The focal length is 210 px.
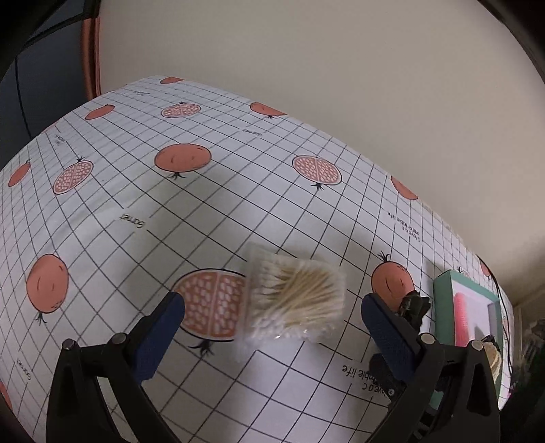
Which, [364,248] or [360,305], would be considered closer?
[360,305]

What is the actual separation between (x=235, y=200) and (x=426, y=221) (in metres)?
0.310

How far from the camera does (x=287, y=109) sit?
1.257ft

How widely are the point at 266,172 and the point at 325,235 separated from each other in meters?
0.104

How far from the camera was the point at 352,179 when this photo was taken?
11.22 inches

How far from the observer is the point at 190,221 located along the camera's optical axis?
0.185m

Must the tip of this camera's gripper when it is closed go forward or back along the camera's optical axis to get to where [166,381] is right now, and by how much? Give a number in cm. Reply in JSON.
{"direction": "back", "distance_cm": 2.2}

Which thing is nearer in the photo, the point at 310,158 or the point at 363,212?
the point at 363,212

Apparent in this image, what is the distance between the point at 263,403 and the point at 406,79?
0.479 meters

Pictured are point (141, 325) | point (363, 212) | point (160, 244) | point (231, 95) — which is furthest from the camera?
point (231, 95)

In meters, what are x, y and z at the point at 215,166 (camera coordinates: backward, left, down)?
(-0.233, 0.067, -0.081)

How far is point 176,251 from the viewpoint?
166mm

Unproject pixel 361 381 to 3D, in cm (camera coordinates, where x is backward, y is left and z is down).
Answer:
(-13.7, -7.8, 12.7)

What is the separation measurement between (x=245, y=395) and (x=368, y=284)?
154 millimetres

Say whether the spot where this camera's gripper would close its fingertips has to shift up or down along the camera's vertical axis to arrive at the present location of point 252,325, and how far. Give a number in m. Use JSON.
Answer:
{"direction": "down", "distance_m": 0.025}

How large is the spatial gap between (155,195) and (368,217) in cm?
25.1

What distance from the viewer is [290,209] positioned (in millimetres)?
222

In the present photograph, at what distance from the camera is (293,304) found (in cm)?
13.8

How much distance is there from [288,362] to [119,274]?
15.5 centimetres

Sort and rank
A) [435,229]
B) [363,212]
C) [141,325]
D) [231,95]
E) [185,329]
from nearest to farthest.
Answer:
[141,325], [185,329], [363,212], [435,229], [231,95]

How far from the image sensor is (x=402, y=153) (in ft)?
1.072

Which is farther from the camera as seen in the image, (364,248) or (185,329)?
(364,248)

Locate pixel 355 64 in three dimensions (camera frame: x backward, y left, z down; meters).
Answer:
(-0.263, -0.154, -0.311)

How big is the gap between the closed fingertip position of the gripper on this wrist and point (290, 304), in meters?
0.020

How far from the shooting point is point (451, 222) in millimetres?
337

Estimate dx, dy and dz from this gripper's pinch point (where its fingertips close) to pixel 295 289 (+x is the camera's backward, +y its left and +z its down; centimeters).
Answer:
(-1.4, -1.7, 0.4)

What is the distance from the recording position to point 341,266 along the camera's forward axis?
7.74 inches
